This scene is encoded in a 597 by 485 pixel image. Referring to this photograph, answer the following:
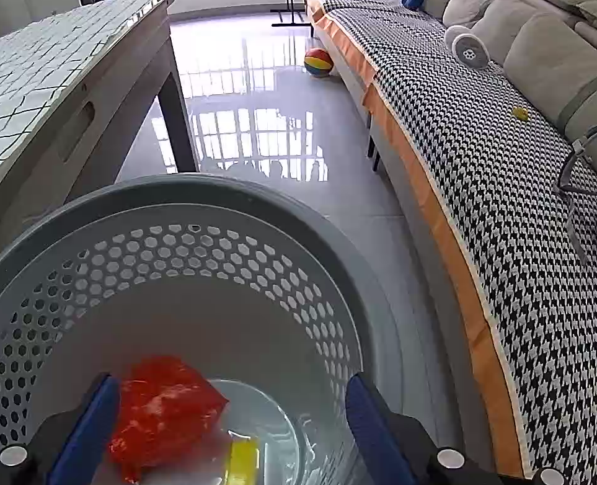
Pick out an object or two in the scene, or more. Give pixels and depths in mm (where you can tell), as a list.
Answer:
- red plastic bag [163,419]
- yellow ring lid [240,478]
- grey perforated bin [169,196]: 244 mm

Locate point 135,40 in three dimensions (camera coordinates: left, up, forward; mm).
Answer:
(245, 339, 518)

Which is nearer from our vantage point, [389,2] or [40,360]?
[40,360]

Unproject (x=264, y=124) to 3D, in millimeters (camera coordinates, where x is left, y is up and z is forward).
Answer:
(142, 542, 1695)

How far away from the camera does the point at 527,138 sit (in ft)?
2.717

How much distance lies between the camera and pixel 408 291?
1.070 meters

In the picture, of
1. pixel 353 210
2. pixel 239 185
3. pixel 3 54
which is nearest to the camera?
pixel 239 185

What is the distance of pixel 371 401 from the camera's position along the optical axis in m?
0.099

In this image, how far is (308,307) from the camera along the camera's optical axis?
0.244m

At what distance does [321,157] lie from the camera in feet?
4.984

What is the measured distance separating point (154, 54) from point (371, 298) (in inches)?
26.88

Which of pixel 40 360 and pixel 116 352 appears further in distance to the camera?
pixel 116 352

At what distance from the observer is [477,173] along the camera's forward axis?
68.4 centimetres

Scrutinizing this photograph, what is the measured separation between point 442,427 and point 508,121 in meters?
0.785

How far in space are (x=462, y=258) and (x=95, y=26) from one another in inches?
29.84

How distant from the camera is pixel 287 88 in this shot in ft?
6.453

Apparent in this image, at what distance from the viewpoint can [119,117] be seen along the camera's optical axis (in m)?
0.493

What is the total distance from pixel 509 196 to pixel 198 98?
1705mm
